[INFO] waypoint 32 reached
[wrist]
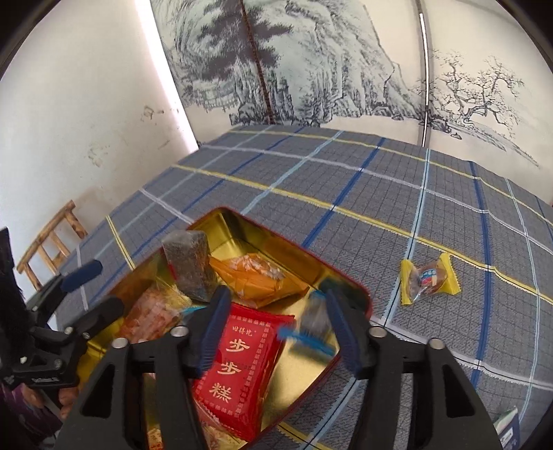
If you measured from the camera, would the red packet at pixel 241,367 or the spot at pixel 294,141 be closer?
Closer: the red packet at pixel 241,367
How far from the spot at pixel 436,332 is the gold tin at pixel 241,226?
Roughly 0.206 meters.
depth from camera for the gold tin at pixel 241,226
About 0.208 meters.
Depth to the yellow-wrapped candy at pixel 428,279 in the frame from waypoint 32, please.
Somewhere near 0.143 meters.
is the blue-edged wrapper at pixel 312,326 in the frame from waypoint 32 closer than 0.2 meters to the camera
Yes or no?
yes
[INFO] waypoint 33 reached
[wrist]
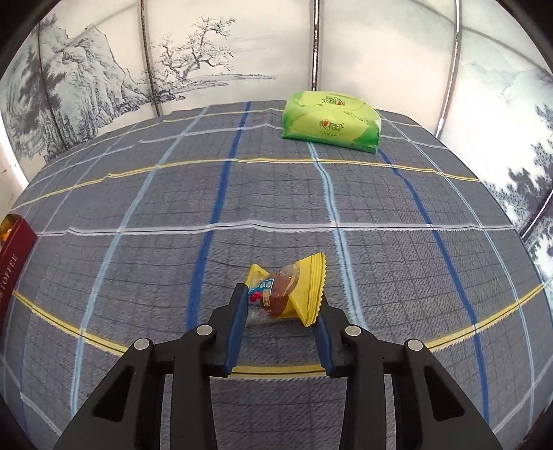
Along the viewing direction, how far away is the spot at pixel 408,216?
Roughly 0.181 meters from the viewpoint.
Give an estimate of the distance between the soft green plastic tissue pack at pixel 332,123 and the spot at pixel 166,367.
~0.290 meters
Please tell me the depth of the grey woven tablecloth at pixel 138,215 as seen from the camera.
Around 0.185 meters.
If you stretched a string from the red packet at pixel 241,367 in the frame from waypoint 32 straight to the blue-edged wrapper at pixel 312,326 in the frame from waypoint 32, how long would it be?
0.060 meters
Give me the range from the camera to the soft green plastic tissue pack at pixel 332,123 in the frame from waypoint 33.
The camera is 0.243 meters from the soft green plastic tissue pack at pixel 332,123 in the frame from waypoint 33.
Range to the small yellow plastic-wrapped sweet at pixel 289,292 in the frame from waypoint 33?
Somewhere near 0.103 meters.
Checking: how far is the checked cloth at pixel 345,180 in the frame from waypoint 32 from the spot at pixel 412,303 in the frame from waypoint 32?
0.201 meters or so.
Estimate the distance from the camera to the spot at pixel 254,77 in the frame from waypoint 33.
Close to 0.478 meters.
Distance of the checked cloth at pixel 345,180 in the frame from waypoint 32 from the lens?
Somewhere near 0.296 meters.
